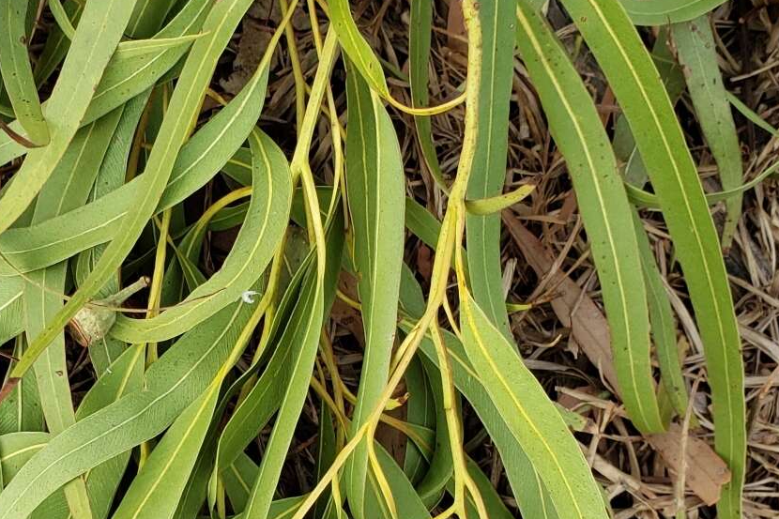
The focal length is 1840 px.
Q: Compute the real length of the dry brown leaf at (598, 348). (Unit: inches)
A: Maybe 3.9 inches.
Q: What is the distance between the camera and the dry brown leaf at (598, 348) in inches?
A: Maybe 20.1 inches.
